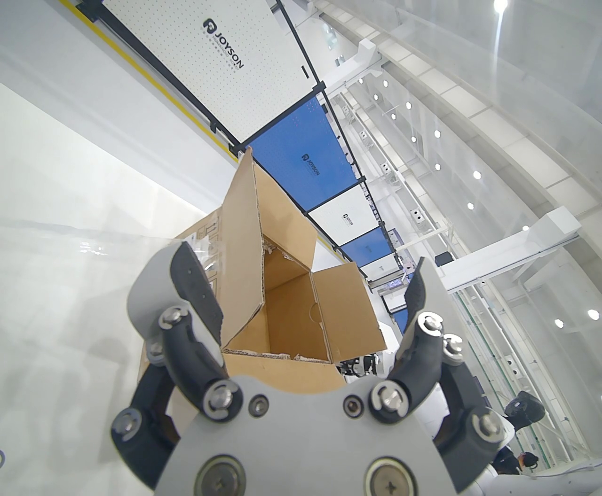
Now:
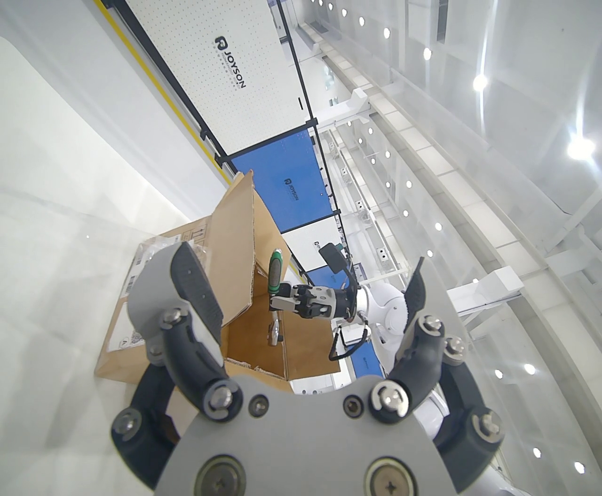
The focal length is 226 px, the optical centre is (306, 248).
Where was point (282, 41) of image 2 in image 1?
[273, 10]
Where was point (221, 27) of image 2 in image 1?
[206, 9]
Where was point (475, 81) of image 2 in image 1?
[496, 2]
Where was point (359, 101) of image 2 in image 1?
[367, 53]
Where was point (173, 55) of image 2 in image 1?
[166, 52]
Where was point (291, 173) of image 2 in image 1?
[308, 147]
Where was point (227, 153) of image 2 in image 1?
[240, 141]
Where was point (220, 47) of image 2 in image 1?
[209, 30]
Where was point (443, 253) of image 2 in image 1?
[485, 204]
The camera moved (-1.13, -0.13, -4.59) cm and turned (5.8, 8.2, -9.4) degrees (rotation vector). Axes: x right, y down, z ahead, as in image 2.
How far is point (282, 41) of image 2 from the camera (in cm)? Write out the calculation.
Same point in image 1: (273, 10)
Lens distortion: too large to triangulate
Depth ≈ 185.8 cm
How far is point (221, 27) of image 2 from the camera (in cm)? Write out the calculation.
Same point in image 1: (206, 9)
Lens distortion: too large to triangulate
Depth ≈ 162.8 cm
